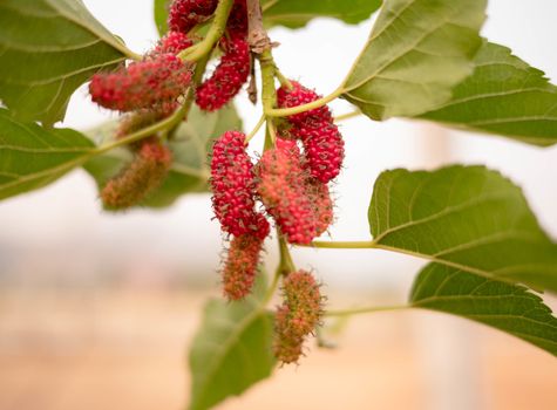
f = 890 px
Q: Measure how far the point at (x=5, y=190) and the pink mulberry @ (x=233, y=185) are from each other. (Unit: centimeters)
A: 6.1 cm
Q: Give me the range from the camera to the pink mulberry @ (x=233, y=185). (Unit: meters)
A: 0.192 m
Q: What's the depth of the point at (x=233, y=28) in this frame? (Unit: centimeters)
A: 21.3 cm
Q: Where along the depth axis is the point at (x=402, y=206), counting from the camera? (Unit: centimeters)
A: 20.6 cm
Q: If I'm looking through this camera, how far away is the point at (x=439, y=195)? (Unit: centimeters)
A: 19.5 cm
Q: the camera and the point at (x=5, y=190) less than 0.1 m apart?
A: no
